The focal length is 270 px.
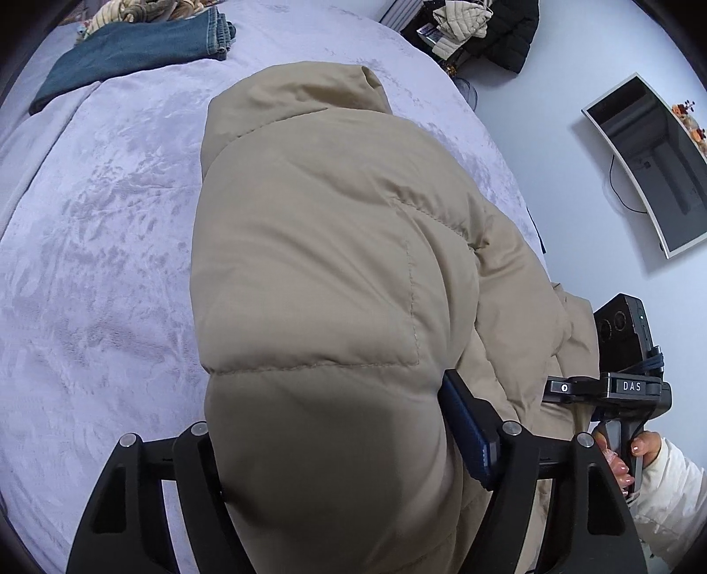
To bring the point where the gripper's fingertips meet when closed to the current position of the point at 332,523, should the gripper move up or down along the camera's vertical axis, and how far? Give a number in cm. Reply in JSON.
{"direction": "down", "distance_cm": 3.4}

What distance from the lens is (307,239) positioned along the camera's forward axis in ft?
0.32

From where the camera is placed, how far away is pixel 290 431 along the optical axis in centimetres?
7.5

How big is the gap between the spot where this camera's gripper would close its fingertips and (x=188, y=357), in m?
0.13

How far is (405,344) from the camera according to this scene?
3.42 inches

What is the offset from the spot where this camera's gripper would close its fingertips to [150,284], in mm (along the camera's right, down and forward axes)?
(-168, -48, 47)

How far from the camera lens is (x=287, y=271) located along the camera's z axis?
3.61 inches

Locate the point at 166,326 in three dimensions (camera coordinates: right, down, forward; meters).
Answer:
(-0.146, 0.020, 0.173)

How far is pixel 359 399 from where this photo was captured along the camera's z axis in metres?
0.08

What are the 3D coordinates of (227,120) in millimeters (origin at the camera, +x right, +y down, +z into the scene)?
(-79, -112, 128)

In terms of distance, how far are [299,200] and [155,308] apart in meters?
0.16

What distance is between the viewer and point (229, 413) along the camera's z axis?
0.254 feet

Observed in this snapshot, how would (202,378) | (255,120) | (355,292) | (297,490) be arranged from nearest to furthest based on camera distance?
1. (297,490)
2. (355,292)
3. (255,120)
4. (202,378)

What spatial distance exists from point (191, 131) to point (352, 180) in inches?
10.72

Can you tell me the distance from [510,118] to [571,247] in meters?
0.83

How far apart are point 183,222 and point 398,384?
23.3 cm

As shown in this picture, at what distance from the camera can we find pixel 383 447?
76 millimetres

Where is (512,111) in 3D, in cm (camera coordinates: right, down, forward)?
(89.1, -107.3, 107.0)

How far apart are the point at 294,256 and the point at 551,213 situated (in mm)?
1341

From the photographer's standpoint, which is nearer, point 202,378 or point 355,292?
point 355,292

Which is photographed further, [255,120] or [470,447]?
[255,120]

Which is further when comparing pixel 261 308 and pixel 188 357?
pixel 188 357

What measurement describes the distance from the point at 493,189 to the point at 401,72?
0.45m

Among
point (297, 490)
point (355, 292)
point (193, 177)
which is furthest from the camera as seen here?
point (193, 177)

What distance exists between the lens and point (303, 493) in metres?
0.07

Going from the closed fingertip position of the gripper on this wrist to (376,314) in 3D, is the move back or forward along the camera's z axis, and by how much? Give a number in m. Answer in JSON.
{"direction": "back", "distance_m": 0.042}

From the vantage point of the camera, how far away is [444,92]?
1.889ft
